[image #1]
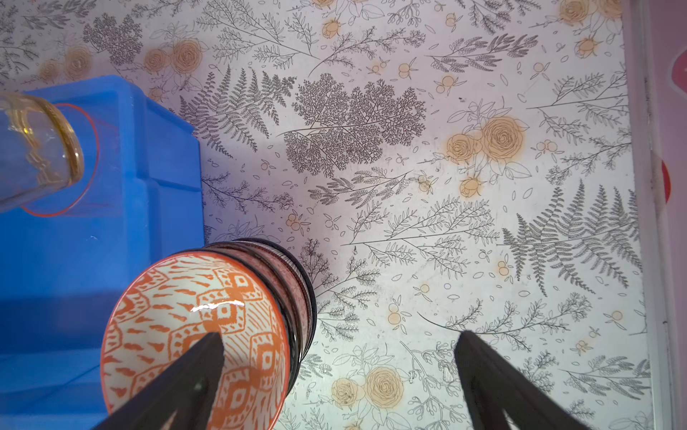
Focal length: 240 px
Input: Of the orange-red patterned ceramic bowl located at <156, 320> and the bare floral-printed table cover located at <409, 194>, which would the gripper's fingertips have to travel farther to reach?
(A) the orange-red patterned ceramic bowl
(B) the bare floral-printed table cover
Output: (B)
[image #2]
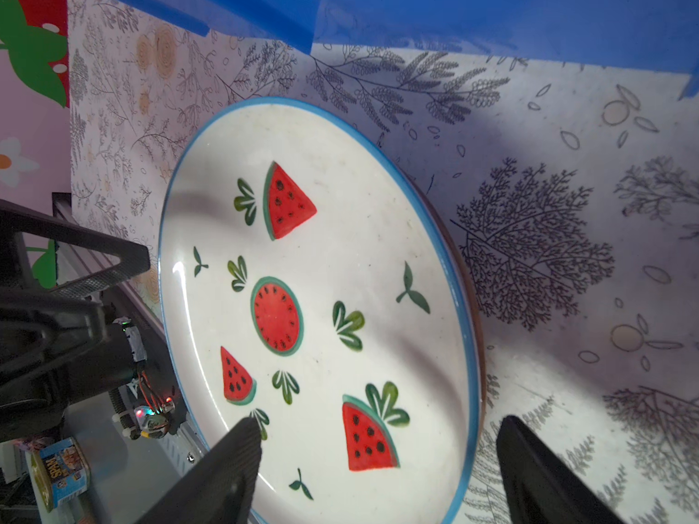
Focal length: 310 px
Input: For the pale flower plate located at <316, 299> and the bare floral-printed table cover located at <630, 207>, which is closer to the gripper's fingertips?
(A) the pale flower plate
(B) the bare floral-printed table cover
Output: (A)
